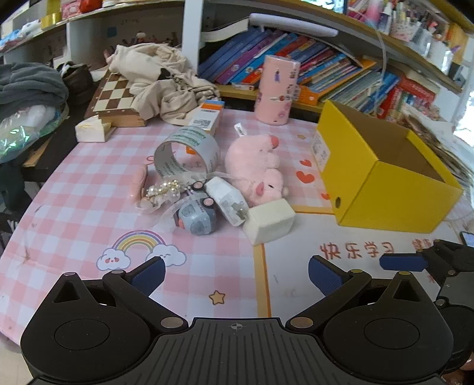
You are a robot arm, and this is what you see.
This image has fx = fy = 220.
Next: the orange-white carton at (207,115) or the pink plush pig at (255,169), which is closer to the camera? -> The pink plush pig is closest.
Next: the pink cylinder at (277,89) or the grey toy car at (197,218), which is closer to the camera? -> The grey toy car is closest.
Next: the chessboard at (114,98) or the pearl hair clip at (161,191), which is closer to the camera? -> The pearl hair clip is closest.
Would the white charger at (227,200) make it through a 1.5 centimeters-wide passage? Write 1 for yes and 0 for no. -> 0
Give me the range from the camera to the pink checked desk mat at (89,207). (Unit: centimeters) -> The depth is 26.6 centimeters.
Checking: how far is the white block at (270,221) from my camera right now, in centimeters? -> Depth: 24.2 centimeters.
